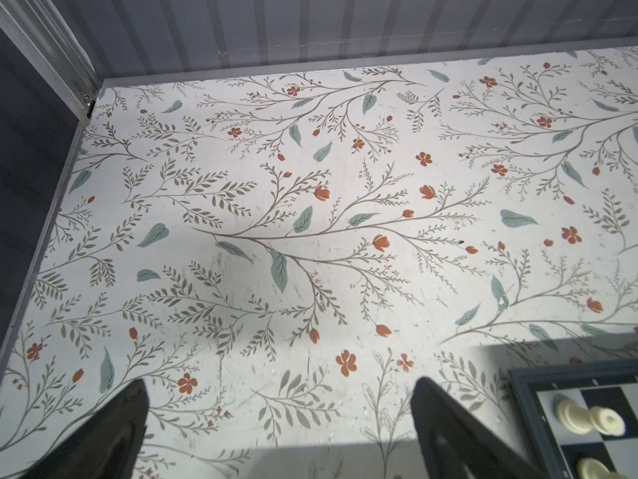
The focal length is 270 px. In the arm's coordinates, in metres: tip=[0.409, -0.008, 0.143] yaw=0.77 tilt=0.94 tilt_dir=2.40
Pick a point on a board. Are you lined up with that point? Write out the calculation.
Board: pixel (562, 446)
Where the gripper would land if it went straight down: (289, 390)
Error right in the image: about 0.172 m
Error up in the image: about -0.029 m
Image right, in the arm's axes = (cos(yaw), sin(yaw)) = (cos(0.77), sin(0.77)) = (0.718, 0.696)
Image up, in the arm's axes = (-sin(yaw), cos(yaw)) = (-0.696, 0.718)
Move = error right * image right + error up * image up = 0.172 * (0.718, 0.696) + (-0.029) * (-0.696, 0.718) = (0.144, 0.099) m
Goal = tip + move = (0.409, -0.008) + (0.144, 0.099) = (0.553, 0.091) m
Length of the move = sqrt(0.144^2 + 0.099^2) = 0.175 m
Lined up (within 0.02 m)? 0.175 >= 0.02, so no
